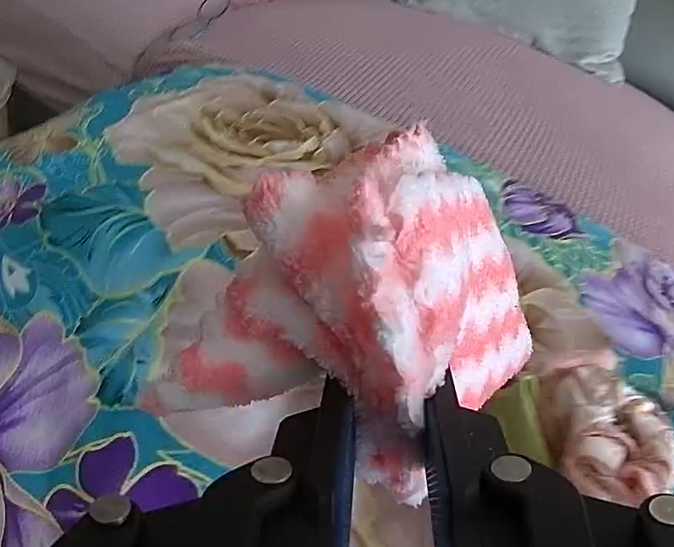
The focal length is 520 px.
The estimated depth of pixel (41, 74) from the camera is 69.1 cm.
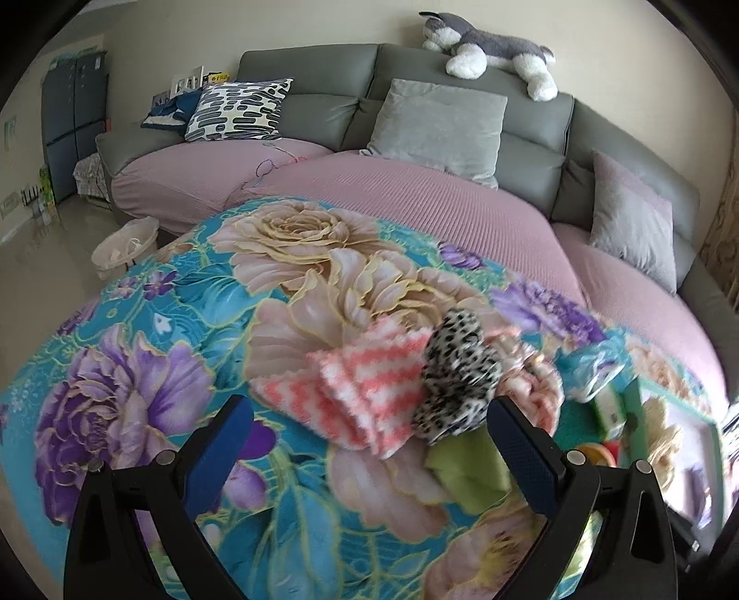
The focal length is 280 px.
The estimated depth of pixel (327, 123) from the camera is 88.7 cm.
